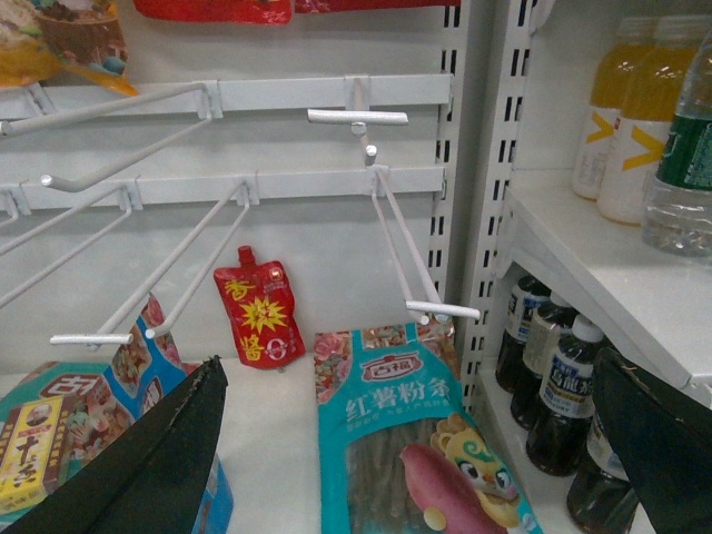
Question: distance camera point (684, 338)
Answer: About 28.9 centimetres

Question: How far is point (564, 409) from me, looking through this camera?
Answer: About 48.4 centimetres

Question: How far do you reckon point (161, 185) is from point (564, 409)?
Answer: About 50.2 centimetres

